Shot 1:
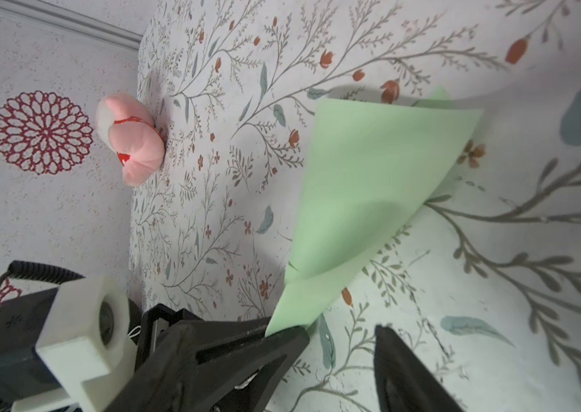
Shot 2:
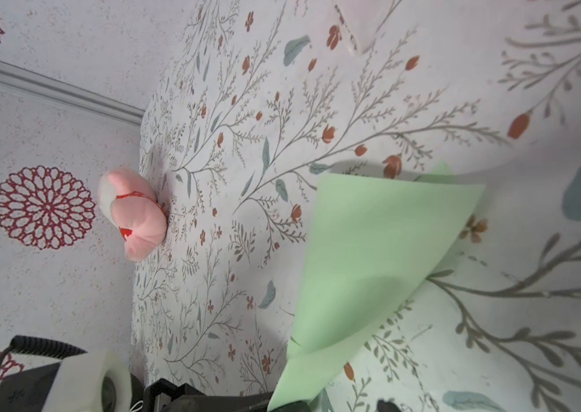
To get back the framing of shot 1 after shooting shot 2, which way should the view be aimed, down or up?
Down.
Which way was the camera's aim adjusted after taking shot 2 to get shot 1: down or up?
Down.
